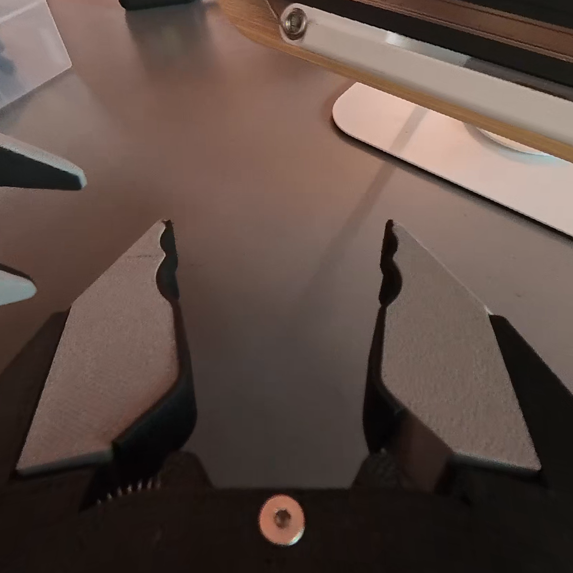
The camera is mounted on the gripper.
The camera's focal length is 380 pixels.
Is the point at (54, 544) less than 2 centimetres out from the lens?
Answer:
No.
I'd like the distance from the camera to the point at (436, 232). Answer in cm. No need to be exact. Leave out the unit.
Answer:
21
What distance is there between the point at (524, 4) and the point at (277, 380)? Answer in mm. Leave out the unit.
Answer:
165
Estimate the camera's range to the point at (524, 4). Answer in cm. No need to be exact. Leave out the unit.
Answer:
12
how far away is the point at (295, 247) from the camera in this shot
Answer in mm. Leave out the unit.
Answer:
209
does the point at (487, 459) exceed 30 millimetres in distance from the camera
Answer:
Yes.
